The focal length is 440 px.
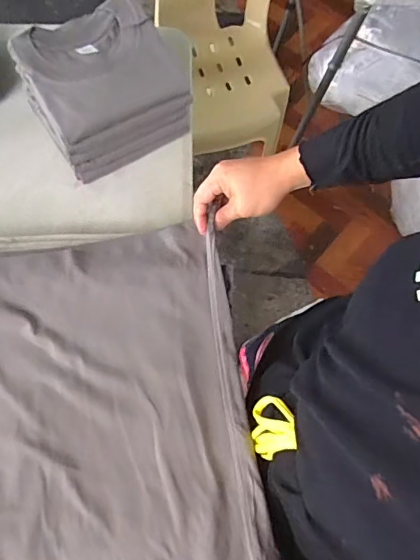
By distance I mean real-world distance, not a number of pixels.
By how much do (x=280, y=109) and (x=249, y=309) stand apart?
0.666 m

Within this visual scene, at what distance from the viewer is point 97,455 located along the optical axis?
51.5 cm

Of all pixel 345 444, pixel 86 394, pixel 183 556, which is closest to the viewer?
pixel 345 444

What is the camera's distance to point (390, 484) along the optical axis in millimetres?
274

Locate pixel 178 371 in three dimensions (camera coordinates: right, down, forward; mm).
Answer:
(-42, 112, 554)

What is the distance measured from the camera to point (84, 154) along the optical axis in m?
0.613

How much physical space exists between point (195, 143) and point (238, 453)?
833 mm

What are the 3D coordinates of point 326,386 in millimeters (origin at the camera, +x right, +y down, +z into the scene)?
(87, 81, 361)

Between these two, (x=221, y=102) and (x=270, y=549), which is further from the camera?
(x=221, y=102)

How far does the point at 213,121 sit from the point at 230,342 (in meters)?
0.781

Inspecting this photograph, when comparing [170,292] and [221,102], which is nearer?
[170,292]

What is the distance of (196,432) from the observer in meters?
0.534

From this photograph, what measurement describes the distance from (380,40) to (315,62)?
0.224 meters

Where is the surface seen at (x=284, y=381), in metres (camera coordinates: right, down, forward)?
(0.073, 0.103, 0.473)

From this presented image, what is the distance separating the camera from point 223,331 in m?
0.552

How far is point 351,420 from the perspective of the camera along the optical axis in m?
0.316

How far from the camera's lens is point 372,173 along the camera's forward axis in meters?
0.475

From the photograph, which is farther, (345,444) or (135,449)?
(135,449)

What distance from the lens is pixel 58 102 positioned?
0.572 metres

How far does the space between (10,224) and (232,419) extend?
16.89 inches

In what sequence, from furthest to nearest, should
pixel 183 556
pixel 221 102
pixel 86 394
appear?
pixel 221 102 > pixel 86 394 > pixel 183 556

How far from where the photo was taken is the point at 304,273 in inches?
61.30

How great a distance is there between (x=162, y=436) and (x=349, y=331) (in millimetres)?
280
